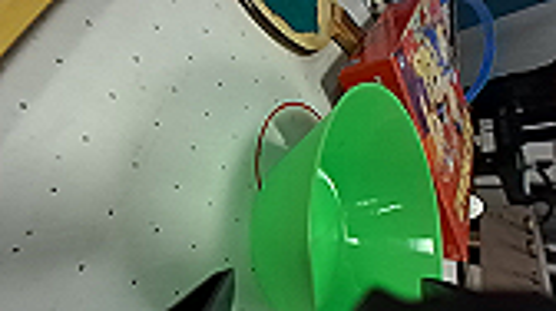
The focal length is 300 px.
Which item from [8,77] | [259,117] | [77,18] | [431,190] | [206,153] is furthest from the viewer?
[431,190]

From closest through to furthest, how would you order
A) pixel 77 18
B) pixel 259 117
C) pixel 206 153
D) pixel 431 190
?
1. pixel 77 18
2. pixel 206 153
3. pixel 259 117
4. pixel 431 190

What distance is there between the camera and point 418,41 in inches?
12.99

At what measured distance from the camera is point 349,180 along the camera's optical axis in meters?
0.29

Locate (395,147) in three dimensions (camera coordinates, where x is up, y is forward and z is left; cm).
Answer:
(0.7, 26.5, -10.4)

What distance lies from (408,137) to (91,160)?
23.4cm

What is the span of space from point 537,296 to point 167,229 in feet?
0.50

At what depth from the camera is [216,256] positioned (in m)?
0.19

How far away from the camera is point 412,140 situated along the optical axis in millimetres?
261

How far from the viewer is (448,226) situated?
0.33m

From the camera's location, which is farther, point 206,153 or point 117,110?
point 206,153

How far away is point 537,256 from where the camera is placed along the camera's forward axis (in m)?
1.72

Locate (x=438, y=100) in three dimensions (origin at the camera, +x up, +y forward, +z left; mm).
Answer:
(65, 358, -191)

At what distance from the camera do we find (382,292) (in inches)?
2.86

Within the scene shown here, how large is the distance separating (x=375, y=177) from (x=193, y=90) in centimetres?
18.2

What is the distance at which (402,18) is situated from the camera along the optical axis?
0.34 meters

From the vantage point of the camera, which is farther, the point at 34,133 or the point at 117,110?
the point at 117,110

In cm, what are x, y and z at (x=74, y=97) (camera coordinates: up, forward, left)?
(2.7, 13.9, 9.4)

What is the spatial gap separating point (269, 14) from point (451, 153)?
0.28m

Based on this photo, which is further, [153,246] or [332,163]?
[332,163]

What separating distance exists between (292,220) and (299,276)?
1.01 inches

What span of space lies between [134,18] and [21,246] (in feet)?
0.40

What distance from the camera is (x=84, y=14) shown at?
0.15 metres
